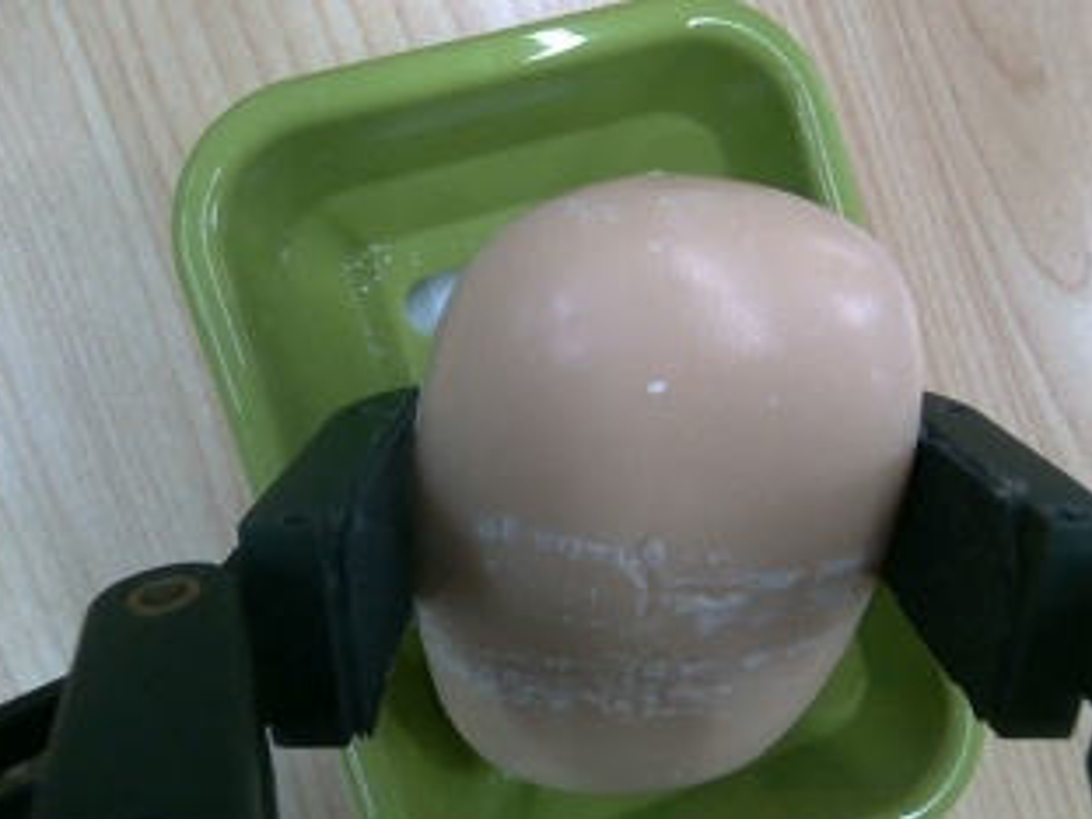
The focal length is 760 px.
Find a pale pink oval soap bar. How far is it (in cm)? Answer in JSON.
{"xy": [670, 428], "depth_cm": 7.5}
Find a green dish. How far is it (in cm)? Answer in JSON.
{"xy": [362, 173], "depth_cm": 11.3}
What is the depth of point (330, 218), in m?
0.12
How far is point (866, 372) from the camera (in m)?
0.08
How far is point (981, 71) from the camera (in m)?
0.15
